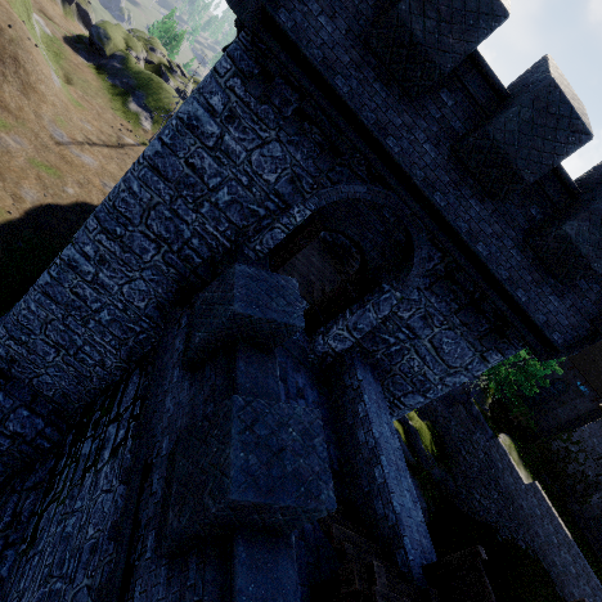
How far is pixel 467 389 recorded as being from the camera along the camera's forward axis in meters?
32.9

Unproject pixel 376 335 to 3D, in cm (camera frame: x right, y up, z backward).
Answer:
(189, -82, -1076)

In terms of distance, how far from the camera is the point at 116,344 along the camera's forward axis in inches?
453

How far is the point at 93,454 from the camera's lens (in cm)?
1050

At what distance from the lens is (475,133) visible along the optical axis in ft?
24.1

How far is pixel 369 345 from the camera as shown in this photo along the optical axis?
10.9 m

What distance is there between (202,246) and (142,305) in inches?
100

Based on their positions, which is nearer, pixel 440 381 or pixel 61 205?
pixel 440 381

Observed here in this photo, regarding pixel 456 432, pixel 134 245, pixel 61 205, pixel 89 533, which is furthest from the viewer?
pixel 456 432

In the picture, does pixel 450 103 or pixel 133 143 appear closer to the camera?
pixel 450 103

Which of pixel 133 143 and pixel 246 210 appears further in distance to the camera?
pixel 133 143

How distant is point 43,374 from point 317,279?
367 inches

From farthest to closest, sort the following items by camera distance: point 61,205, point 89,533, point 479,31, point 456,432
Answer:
point 456,432 > point 61,205 > point 89,533 > point 479,31

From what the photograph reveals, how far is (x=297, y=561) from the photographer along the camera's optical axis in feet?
22.9

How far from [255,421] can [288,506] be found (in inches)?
41.9

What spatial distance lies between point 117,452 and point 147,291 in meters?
3.84

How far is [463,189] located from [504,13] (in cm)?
300

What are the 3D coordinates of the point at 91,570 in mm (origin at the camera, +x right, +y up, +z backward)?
(-3877, -4926, -7841)

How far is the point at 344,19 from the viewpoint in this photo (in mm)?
6783

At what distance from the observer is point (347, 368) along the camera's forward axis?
10.8m

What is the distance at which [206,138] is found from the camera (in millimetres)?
8401

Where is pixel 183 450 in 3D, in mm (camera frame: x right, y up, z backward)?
(-1638, -2038, -5787)

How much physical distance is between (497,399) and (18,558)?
34535mm
